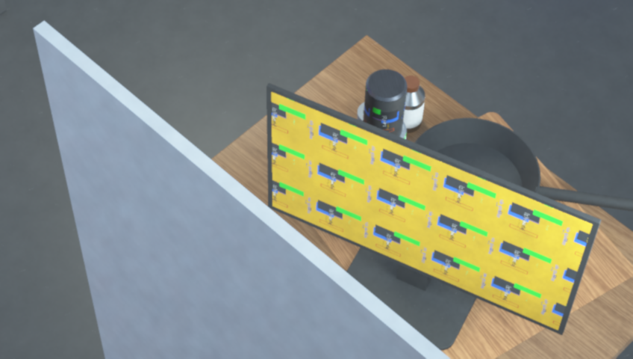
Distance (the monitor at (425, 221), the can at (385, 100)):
0.20 meters
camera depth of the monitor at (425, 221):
2.26 meters
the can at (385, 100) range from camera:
2.26 meters
